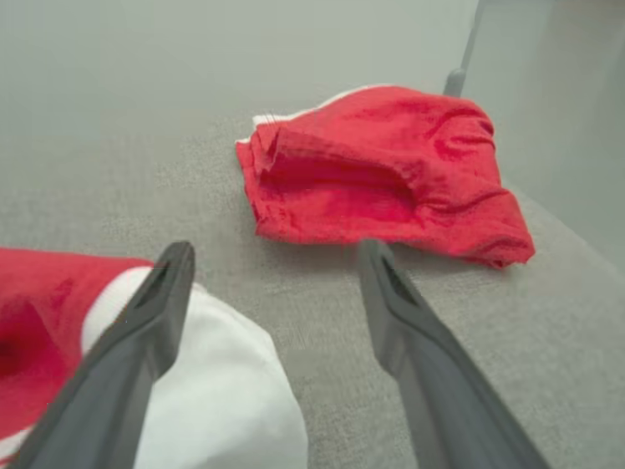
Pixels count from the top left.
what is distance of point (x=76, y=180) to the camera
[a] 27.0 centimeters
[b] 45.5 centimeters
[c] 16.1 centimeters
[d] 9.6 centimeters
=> [a]
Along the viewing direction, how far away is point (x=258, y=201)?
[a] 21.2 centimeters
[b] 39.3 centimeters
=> [a]
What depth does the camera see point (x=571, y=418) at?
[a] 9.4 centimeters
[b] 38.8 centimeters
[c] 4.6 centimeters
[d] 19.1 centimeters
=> [d]
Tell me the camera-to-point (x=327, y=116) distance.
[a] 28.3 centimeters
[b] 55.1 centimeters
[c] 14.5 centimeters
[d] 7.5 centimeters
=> [a]
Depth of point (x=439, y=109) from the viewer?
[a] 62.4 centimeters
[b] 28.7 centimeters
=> [b]
